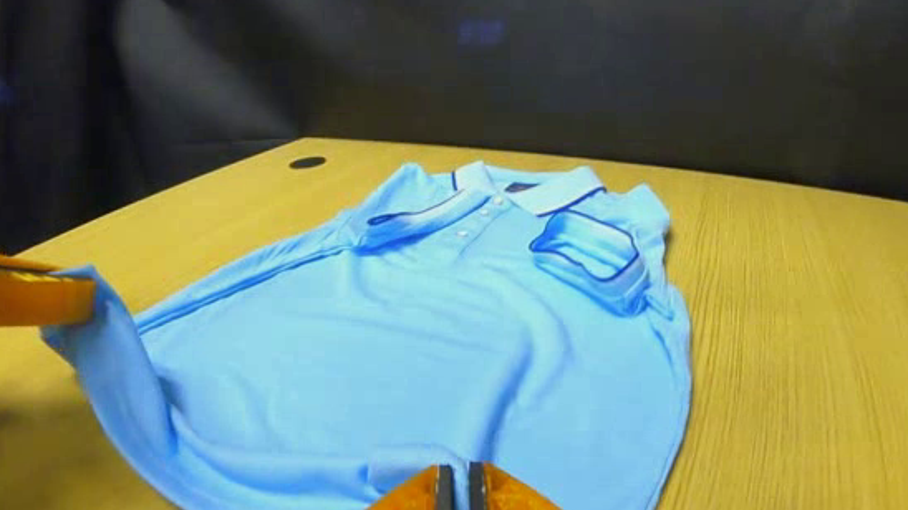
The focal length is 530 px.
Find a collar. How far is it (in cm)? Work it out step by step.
Position in the image: (564, 187)
Endpoints: (454, 185), (594, 192)
Apparent size = sqrt((594 - 454)^2 + (192 - 185)^2) = 140 px
Real size ≈ 15.9 cm
Distance = focal length * real size / apparent size = 530 * 15.9 / 140 = 60.2 cm
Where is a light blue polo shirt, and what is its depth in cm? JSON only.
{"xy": [446, 333], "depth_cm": 34.1}
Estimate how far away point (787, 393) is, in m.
0.256
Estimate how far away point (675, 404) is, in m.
0.263
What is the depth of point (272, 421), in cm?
26.6
